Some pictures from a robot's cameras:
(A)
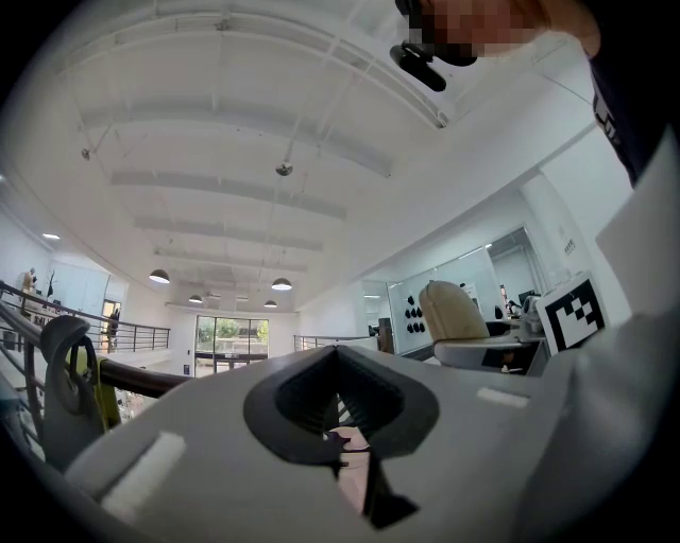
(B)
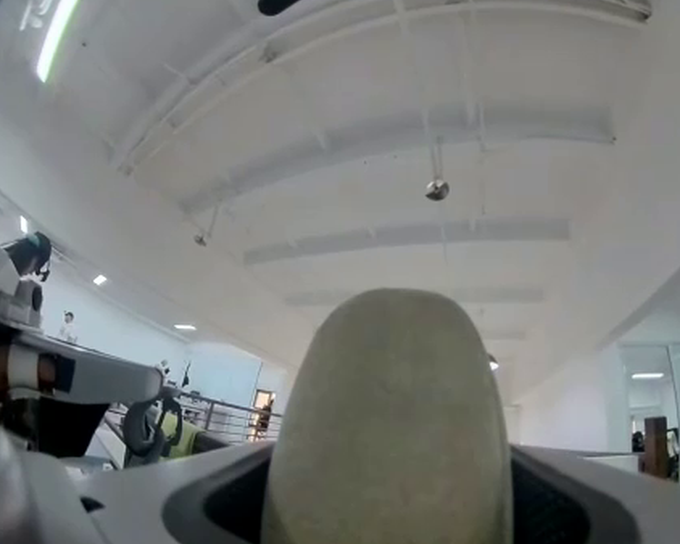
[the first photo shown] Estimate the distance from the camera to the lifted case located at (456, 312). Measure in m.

0.17 meters

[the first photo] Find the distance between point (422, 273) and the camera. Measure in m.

4.12 meters

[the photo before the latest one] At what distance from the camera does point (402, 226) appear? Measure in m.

2.36 meters

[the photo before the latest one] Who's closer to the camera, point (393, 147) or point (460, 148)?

Point (460, 148)

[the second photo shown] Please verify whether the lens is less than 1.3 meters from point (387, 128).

No

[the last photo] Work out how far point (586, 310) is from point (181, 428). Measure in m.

3.88 meters

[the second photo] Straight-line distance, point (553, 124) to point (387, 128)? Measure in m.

1.63 meters

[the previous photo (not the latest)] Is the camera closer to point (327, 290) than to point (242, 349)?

Yes

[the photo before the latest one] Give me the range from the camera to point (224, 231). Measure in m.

3.81 meters

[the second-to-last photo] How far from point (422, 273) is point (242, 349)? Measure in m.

7.47 meters

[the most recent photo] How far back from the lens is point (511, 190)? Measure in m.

2.48 meters

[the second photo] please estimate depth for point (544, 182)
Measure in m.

2.21 meters

